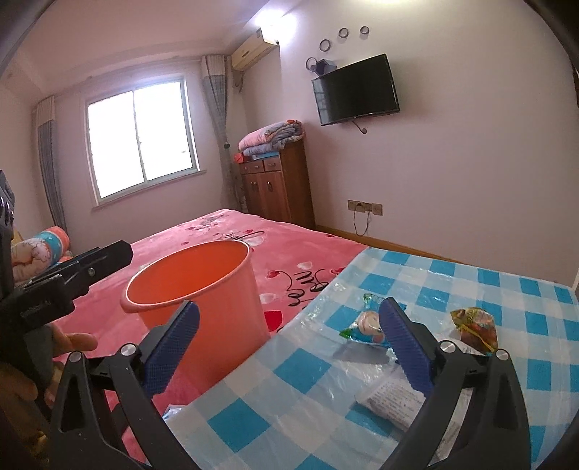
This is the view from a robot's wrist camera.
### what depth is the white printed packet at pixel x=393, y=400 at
It's about 170 millimetres away.

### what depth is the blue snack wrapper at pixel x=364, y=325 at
It's about 268 millimetres away.

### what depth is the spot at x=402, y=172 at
It's about 1369 millimetres away.

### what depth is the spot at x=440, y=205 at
It's about 1218 millimetres away.

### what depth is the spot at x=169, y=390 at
It's about 330 millimetres away.

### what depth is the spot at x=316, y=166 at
It's about 2039 millimetres away.

